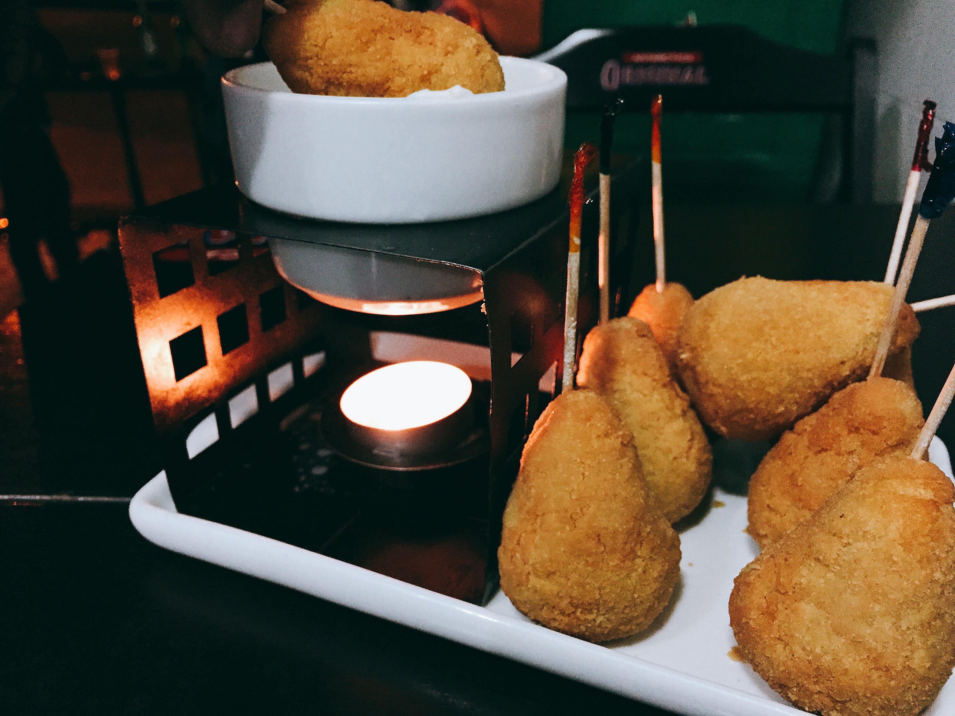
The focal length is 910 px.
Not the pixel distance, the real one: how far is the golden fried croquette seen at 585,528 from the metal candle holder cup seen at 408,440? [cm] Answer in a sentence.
The 3D distance between the golden fried croquette seen at 585,528 and the metal candle holder cup seen at 408,440 comes to 7.7 centimeters.
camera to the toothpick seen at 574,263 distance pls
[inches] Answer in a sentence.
The range from the camera to the toothpick seen at 574,263 is 8.1 inches.
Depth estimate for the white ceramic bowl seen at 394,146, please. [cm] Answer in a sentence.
In this image, the depth of the white ceramic bowl seen at 394,146 is roughly 20.7 centimeters.
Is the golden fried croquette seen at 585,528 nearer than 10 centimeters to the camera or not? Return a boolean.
False
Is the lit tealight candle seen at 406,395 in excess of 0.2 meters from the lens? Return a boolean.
True
